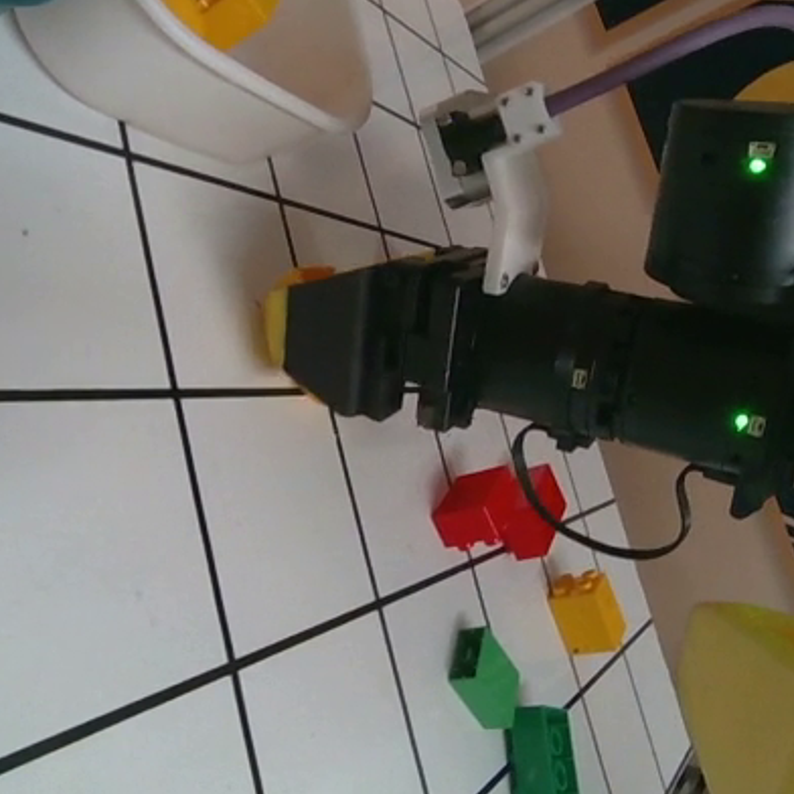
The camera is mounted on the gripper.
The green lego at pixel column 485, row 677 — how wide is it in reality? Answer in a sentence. That'd be about 0.047 metres.
